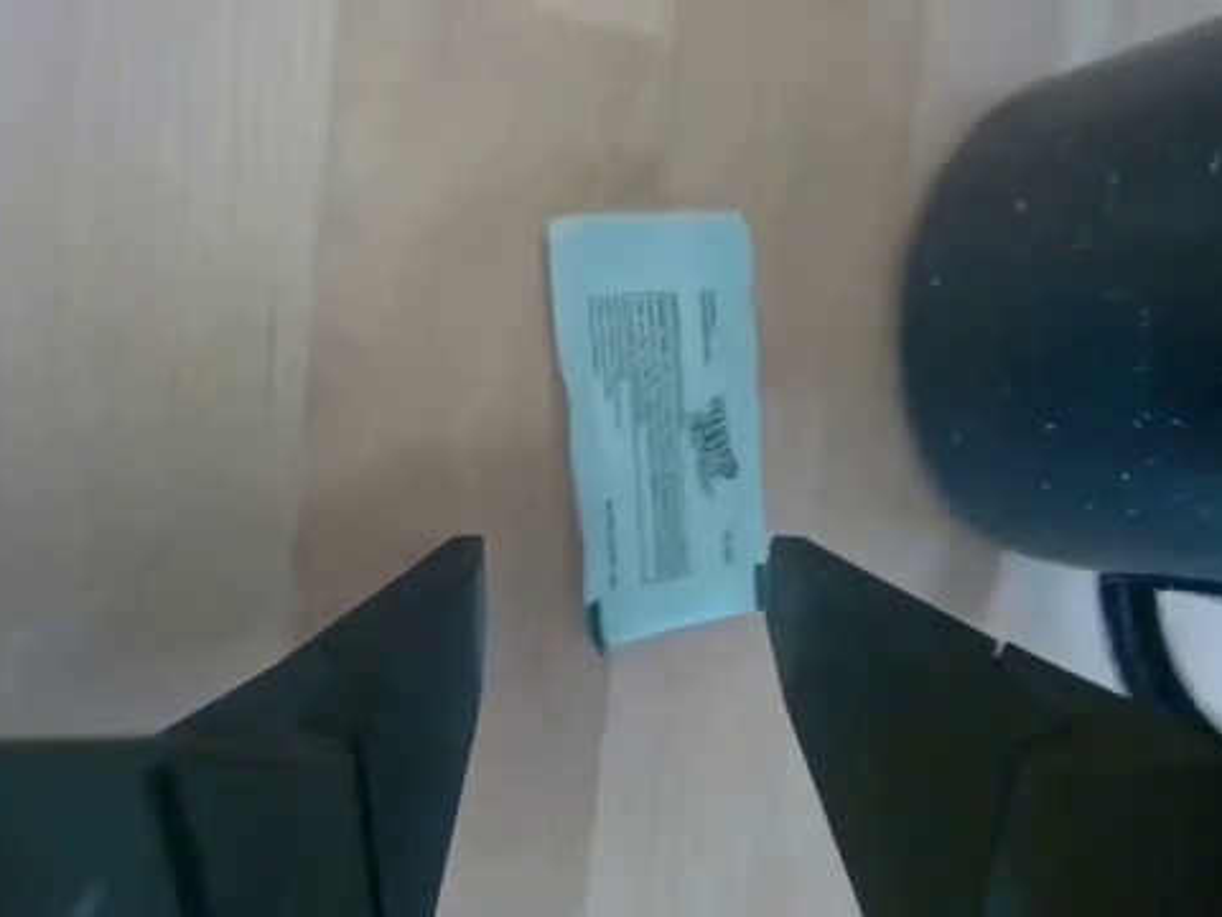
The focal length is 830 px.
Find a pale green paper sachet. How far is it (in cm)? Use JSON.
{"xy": [663, 449], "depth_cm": 12.8}
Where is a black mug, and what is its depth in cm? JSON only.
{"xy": [1134, 357], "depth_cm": 10.9}
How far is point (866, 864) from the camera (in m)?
0.079
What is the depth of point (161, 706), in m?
0.103
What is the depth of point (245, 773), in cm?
4.5
